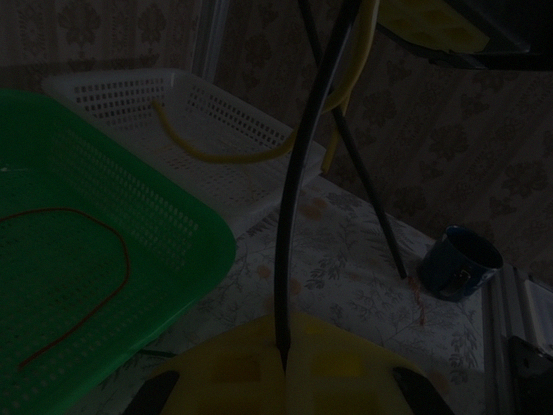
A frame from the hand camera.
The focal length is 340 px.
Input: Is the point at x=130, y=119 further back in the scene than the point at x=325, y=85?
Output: yes
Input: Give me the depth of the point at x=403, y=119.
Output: 62.6 cm
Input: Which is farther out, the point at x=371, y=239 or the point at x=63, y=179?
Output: the point at x=371, y=239
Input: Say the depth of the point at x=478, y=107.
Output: 56.3 cm
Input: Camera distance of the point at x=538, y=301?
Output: 58.0 cm
